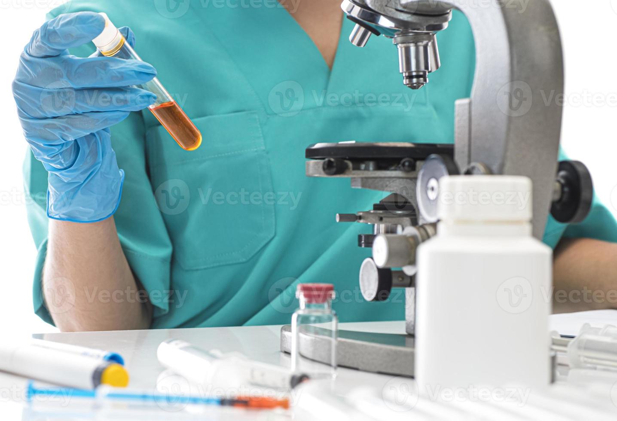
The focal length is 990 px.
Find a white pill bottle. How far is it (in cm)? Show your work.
Position in the image: (484, 292)
Opposite edges: (480, 392), (487, 175)
Span in the image = sqrt((487 - 480)^2 + (392 - 175)^2) = 217 px
Physical span ≈ 10.1 cm
Depth = focal length * physical span / span in the image = 990 * 10.1 / 217 = 46.1 cm
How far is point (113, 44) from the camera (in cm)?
73.8
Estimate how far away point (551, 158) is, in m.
0.566
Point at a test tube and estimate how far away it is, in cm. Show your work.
Position in the image: (163, 98)
Opposite edges: (99, 13), (197, 147)
Span in the image = sqrt((197 - 99)^2 + (147 - 13)^2) = 166 px
Physical span ≈ 12.7 cm
Depth = focal length * physical span / span in the image = 990 * 12.7 / 166 = 75.7 cm
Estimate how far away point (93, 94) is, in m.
0.729
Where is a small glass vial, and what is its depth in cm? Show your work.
Position in the image: (315, 331)
Opposite edges: (315, 283), (315, 378)
Span in the image = 378 - 283 = 95 px
Physical span ≈ 5.9 cm
Depth = focal length * physical span / span in the image = 990 * 5.9 / 95 = 61.5 cm
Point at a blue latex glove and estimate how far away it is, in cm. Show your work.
Position in the image: (77, 114)
Opposite edges: (72, 13), (83, 221)
Span in the image = sqrt((83 - 72)^2 + (221 - 13)^2) = 208 px
Physical span ≈ 15.4 cm
Depth = focal length * physical span / span in the image = 990 * 15.4 / 208 = 73.3 cm
